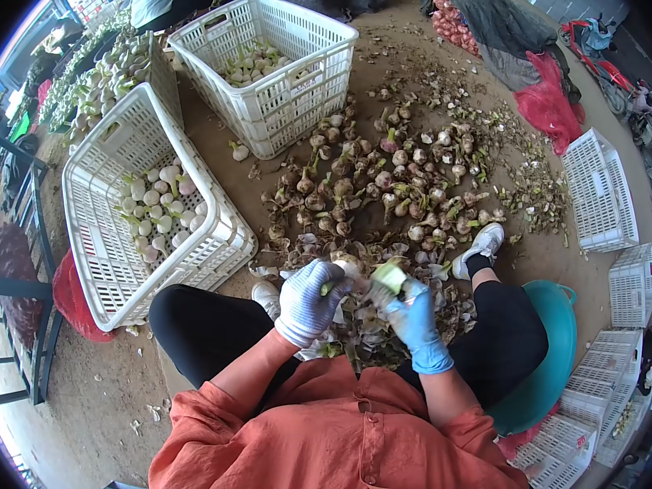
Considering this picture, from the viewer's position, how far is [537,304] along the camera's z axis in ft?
1.506

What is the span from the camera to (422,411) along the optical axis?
33.4 cm

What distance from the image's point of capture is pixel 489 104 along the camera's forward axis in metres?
0.927

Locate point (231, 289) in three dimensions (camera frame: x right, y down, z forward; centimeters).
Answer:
(-30.4, 14.3, 75.5)

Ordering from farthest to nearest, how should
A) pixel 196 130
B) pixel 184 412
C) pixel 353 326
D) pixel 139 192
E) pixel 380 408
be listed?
pixel 196 130 > pixel 139 192 > pixel 353 326 > pixel 380 408 > pixel 184 412

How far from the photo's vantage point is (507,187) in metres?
0.832

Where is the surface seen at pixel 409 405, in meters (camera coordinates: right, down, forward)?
(0.141, 0.270, 0.343)

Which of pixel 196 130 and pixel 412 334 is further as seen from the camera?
pixel 196 130

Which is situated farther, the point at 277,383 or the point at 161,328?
the point at 277,383

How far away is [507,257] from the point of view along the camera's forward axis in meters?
0.772

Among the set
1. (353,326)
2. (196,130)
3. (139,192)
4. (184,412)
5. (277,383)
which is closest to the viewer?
(184,412)

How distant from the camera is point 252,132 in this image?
680 millimetres

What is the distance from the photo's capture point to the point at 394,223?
0.799 meters

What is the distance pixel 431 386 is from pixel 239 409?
28.4 centimetres

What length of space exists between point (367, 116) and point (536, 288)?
2.776 ft

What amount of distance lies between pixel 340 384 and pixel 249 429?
18.8cm

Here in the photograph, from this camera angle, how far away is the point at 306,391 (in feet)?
1.223

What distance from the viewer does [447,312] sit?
0.719 metres

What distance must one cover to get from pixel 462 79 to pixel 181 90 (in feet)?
4.614

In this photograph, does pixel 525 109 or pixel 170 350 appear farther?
pixel 525 109

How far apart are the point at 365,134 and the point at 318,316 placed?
2.476 ft

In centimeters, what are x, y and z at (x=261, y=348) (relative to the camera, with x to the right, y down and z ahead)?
(-8.9, 14.3, 31.7)

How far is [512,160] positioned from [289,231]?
102.8 centimetres
